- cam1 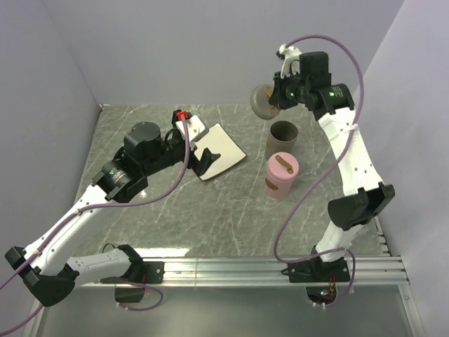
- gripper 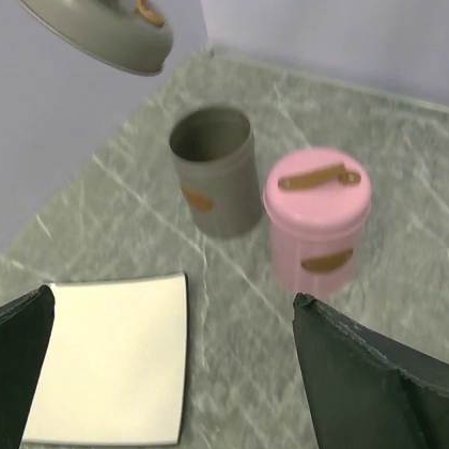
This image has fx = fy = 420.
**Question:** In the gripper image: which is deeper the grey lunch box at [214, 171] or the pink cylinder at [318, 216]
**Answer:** the grey lunch box

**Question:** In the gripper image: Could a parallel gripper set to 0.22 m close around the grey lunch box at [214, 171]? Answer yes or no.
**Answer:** yes

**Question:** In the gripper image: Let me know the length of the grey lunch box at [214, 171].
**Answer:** 0.180 m

